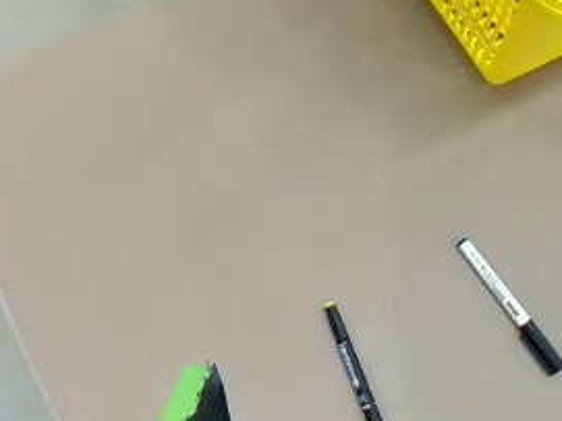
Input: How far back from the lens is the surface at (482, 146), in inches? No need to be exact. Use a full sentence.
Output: Seen from the camera, the surface at (482, 146) lies at a depth of 26 inches.
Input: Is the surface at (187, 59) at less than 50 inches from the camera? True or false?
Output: True
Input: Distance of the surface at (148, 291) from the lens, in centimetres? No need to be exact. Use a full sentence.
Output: The distance between the lens and the surface at (148, 291) is 59 centimetres.
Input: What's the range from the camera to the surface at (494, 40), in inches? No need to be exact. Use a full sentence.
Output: The depth of the surface at (494, 40) is 24 inches.
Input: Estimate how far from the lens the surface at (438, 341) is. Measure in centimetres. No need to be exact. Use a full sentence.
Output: From the lens, the surface at (438, 341) is about 59 centimetres away.
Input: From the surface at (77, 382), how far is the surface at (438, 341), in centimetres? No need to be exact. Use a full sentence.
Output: Measured point to point, the surface at (77, 382) and the surface at (438, 341) are 29 centimetres apart.
